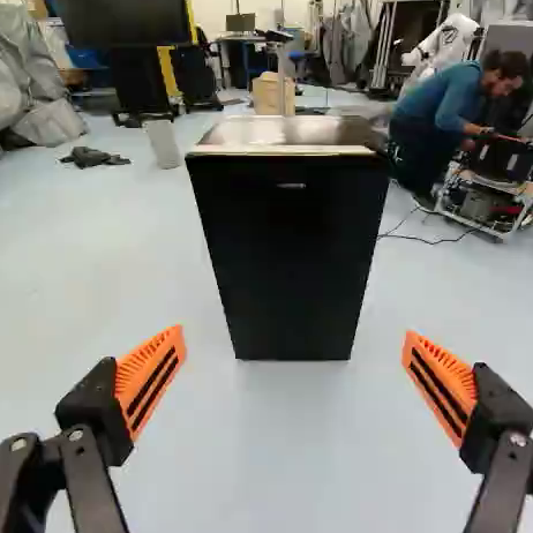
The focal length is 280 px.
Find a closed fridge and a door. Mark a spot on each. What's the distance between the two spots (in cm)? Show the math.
Closed fridge: pixel (288, 159), depth: about 58.4 cm
Door: pixel (288, 262), depth: about 75.4 cm
Difference in the image plane: about 21.2 cm
Depth difference = 75.4 - 58.4 = 17.0 cm
Straight-line distance = sqrt(difference in the image plane^2 + depth difference^2) = sqrt(21.2^2 + 17.0^2) = 27.2 cm
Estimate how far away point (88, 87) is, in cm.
469.1
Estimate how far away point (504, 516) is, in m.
0.079
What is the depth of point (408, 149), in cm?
194.9
